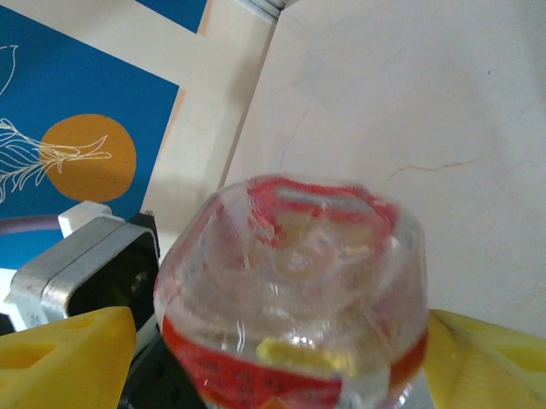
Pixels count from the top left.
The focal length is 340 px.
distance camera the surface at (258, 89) Roughly 66.0 centimeters.
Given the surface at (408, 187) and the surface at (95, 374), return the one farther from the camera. The surface at (408, 187).
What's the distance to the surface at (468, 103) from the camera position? Roughly 29.0 centimeters.
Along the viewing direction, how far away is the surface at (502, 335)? Roughly 7.5 centimeters.
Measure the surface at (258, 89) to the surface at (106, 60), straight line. Roughly 27.6 centimeters.
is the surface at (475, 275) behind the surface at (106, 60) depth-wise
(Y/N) N.
